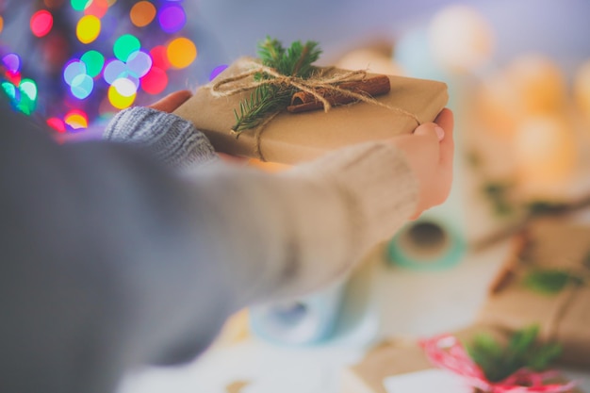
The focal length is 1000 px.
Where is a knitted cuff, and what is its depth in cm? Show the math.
Pixel: (370, 188)
Opposite edges: (337, 151), (402, 222)
Apparent size = sqrt((402 - 337)**2 + (222 - 151)**2) = 96 px
Physical size ~ 7.4 cm
Depth = focal length * physical size / apparent size = 1000 * 7.4 / 96 = 77.1 cm
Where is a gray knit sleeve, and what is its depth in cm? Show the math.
Pixel: (162, 137)
Opposite edges: (112, 119), (218, 157)
Apparent size = sqrt((218 - 112)**2 + (157 - 119)**2) = 113 px
Physical size ~ 9.4 cm
Depth = focal length * physical size / apparent size = 1000 * 9.4 / 113 = 83.2 cm
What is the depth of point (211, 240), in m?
0.672
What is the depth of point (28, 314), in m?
0.646
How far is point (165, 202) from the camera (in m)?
0.659
